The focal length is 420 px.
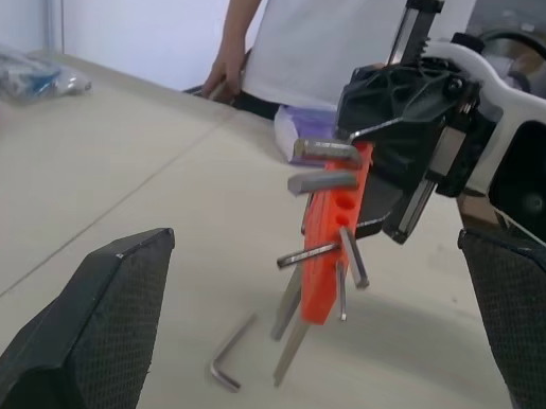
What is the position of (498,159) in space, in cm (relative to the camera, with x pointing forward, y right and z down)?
(17.7, 9.7, -1.9)

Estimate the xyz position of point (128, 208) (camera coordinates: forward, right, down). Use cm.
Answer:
(42.2, -14.4, 0.4)

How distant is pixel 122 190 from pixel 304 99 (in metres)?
0.411

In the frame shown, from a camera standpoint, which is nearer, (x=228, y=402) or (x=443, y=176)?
(x=443, y=176)

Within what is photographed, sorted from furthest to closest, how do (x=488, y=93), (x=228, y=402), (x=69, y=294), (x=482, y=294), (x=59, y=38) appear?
1. (x=59, y=38)
2. (x=228, y=402)
3. (x=488, y=93)
4. (x=482, y=294)
5. (x=69, y=294)

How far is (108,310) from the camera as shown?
0.068 m

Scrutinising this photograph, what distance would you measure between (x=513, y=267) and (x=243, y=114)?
698 mm

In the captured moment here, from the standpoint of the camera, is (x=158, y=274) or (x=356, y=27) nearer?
(x=158, y=274)

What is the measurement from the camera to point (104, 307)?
66 mm

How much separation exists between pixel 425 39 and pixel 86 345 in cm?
17.9

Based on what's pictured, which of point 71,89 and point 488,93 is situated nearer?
point 488,93

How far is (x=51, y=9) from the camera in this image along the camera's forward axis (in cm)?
95.7

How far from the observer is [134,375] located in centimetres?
7.6

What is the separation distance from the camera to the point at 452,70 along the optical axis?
0.179 meters

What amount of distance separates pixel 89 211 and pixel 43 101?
0.947ft

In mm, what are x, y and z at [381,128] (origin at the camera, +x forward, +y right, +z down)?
(135, 35, -25)

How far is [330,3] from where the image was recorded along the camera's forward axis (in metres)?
0.696

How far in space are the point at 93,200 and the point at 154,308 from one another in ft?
1.205

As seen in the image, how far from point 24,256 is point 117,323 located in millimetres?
315

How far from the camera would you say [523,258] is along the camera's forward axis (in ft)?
0.250

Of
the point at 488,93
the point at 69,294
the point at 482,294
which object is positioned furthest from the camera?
the point at 488,93

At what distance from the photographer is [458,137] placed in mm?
177

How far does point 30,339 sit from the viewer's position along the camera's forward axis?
0.060m
